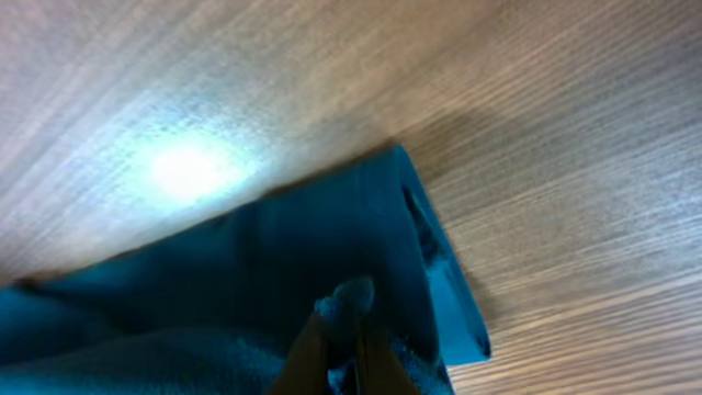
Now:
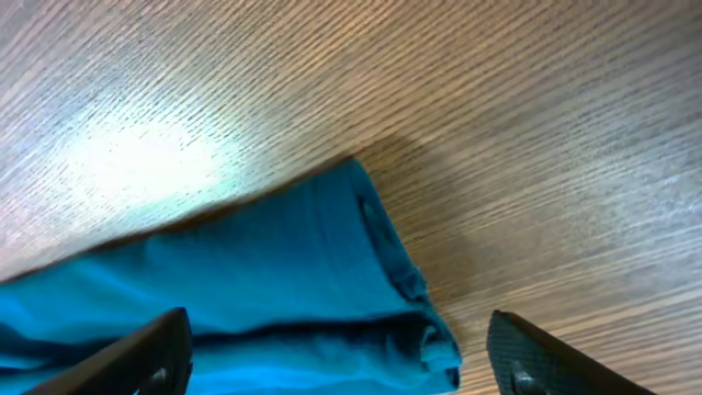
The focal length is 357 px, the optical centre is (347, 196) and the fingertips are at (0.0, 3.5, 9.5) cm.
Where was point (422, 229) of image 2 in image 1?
[460, 217]
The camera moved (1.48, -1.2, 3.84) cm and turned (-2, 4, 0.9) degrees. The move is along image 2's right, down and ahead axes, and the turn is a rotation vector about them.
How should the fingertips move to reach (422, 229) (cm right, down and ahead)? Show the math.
Same point in image 1: (460, 217)
Lens distortion: small
Without the rotation = (460, 217) rotated by (2, -4, -0.9) degrees = (433, 203)
Parallax in y = 203 - 229 = -26 px
Pixels from centre = 203 - 196 = 7 px
Depth = (focal length · move down - pixels from centre · move ahead) / parallax = (357 · (-1.2) - 7 · 3.84) / (-26) = (-428.4 - 26.88) / (-26) = -455.28 / (-26) = 17.5 cm
Right of the camera = (x - centre x) · depth / focal length = (422 - 347) · 17.5 / 357 = 3.7 cm
Down from the camera = (y - centre y) · depth / focal length = (229 - 196) · 17.5 / 357 = 1.6 cm
From the fingertips = (right, down, depth) - fingertips = (3.7, 1.6, 17.5) - (0.0, 3.5, 9.5) = (3.7, -1.9, 8.0) cm
Between the fingers? no
